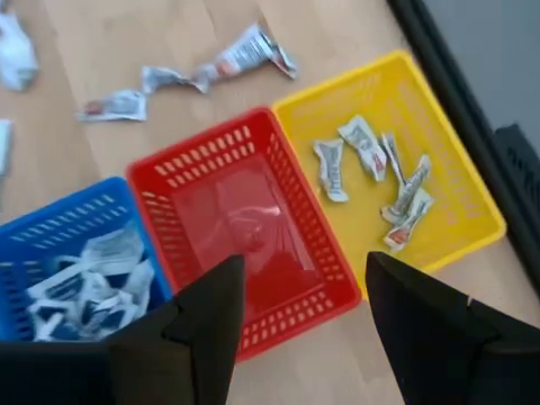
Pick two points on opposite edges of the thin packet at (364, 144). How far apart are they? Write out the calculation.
Physical size ≈ 5.3 cm
Endpoints: (348, 122), (385, 173)
Size in pixels = sqrt((385 - 348)^2 + (173 - 122)^2) = 63 px
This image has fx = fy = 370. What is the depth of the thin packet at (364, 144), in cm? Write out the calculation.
Depth = focal length * physical size / size in pixels = 370 * 5.3 / 63 = 31.1 cm
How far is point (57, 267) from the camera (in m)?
0.28
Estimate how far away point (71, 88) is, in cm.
32.4
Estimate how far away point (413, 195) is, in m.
0.29
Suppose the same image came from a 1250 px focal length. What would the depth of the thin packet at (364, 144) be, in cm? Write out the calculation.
Depth = focal length * physical size / size in pixels = 1250 * 5.3 / 63 = 105.2 cm
